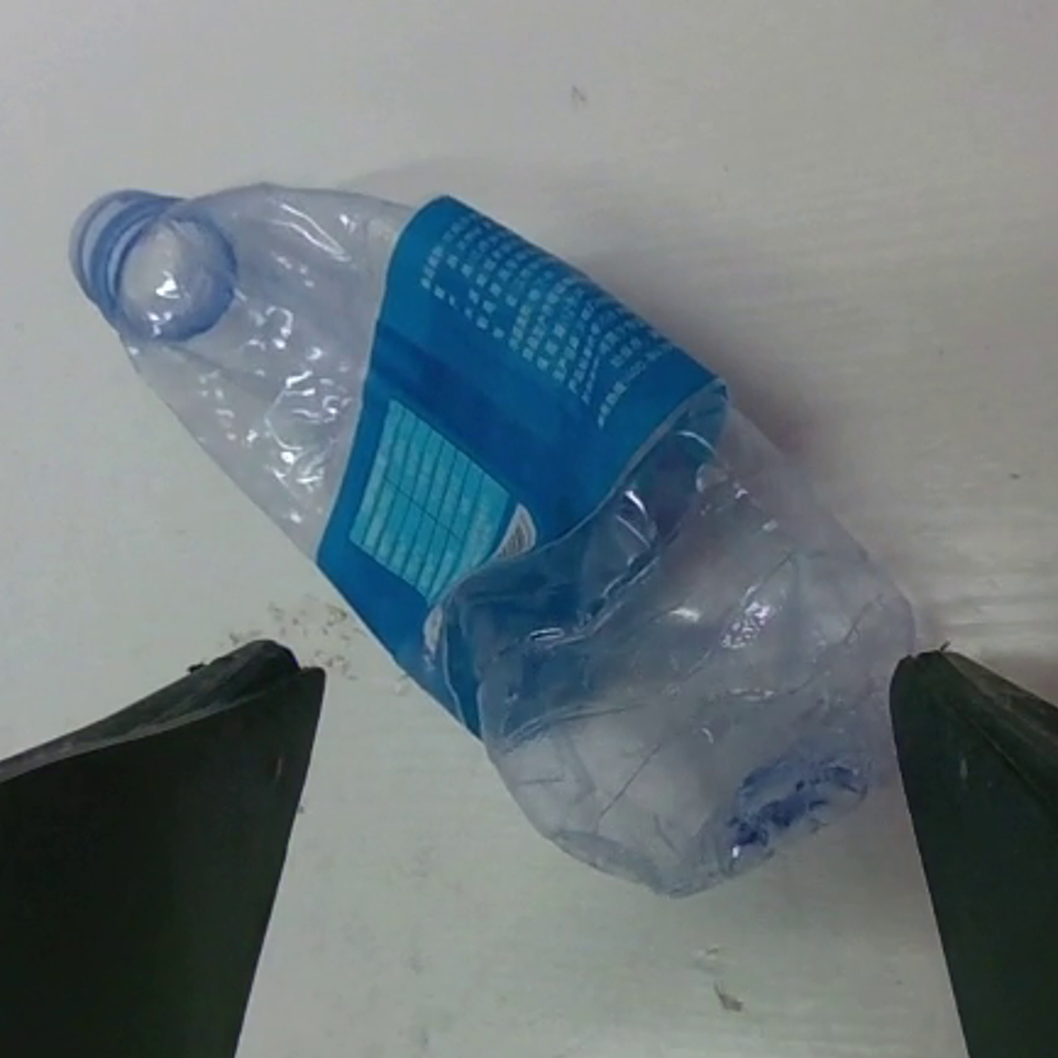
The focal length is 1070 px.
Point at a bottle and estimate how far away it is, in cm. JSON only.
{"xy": [575, 546], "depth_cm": 17.4}
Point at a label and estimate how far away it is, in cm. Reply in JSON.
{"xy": [526, 382], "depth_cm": 17.5}
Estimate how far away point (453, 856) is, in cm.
21.8
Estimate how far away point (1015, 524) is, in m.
0.180
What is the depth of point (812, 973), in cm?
18.6
